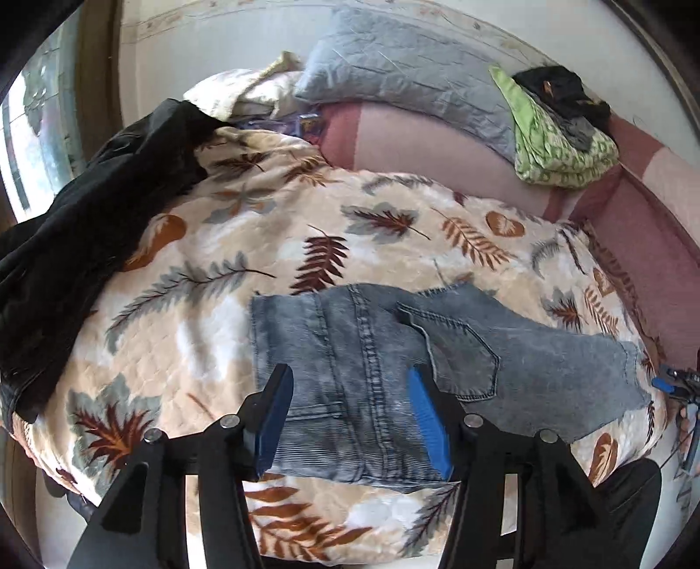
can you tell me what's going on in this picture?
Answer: two black gripper arms with blue tips are reaching toward a piece of grey denim clothing laid out on a leaf-patterned blanket, with a pillow and other fabrics around it.
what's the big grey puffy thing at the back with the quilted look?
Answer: it's a pillow.
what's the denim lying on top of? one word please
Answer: blanket
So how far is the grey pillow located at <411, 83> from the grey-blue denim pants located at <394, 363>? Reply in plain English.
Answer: Straight-line distance, the grey pillow located at <411, 83> to the grey-blue denim pants located at <394, 363>: 633 millimeters.
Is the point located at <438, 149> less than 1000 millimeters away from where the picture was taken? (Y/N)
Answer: Y
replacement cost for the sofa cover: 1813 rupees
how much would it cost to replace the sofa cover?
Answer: 1813 rupees
